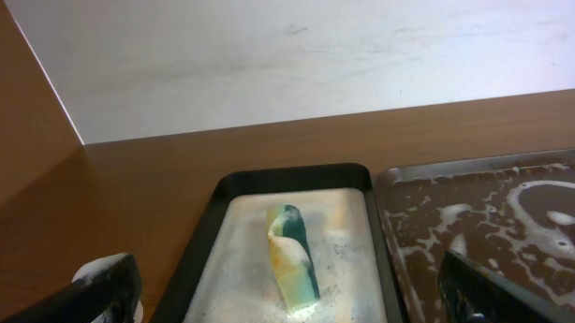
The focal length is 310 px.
Is the surface at x=78, y=73 further away from the camera than the surface at x=422, y=301? Write 1 for yes and 0 for no.
Answer:
1
What is the Euclidean distance between the surface at x=188, y=89 and the surface at x=78, y=73 (m)? Leave out the unit.
Answer:
0.226
Next: the surface at x=346, y=193 or the surface at x=188, y=89, which is closer to the camera?
Answer:
surface at x=346, y=193
i need the depth for the surface at x=424, y=29
Give it in m. Leave out the unit.
Answer:
0.523
